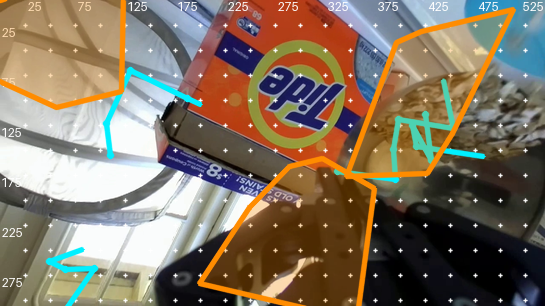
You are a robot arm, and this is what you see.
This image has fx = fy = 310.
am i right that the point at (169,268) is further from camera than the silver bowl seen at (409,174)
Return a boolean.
False
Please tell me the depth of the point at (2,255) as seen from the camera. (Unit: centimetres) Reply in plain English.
Around 130 cm.
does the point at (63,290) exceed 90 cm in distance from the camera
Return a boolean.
True
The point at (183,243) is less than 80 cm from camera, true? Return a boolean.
False
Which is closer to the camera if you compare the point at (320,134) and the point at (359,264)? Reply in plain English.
The nearer one is the point at (359,264).
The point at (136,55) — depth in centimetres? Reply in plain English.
I'd say 62 cm.
